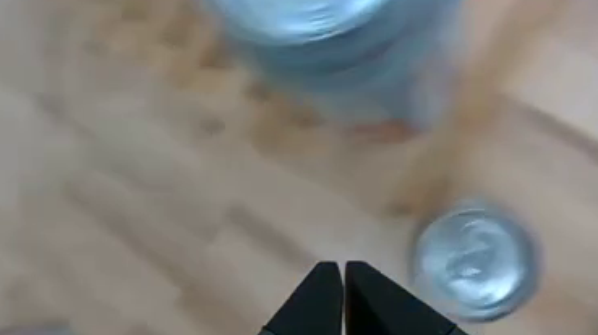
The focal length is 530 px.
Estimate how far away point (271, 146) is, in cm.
41.9
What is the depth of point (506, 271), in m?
0.247
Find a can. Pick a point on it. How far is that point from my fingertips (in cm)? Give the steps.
Where the fingertips would meet: pixel (351, 287), depth ≈ 10.9 cm
Can: pixel (477, 258), depth ≈ 25.0 cm
Forward = object depth − fingertip depth = 25.0 − 10.9 = 14.1 cm
Right of the fingertips ≈ 7.4 cm
Down from the fingertips ≈ 1.0 cm
Straight-line distance = √(forward² + right² + down²) = √(14.1² + 7.4² + 1.0²) = 16.0 cm
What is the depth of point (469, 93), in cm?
37.5
